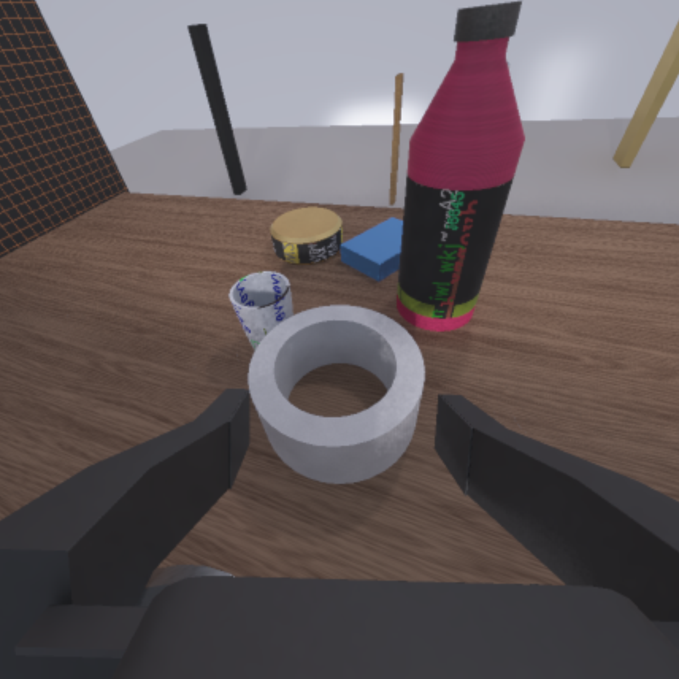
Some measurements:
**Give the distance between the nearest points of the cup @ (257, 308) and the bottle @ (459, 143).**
Approximately 9.4cm.

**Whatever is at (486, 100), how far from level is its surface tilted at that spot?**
Approximately 62 degrees.

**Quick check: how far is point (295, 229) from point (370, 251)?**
Approximately 9.0cm.

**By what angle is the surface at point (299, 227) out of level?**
Approximately 0 degrees.

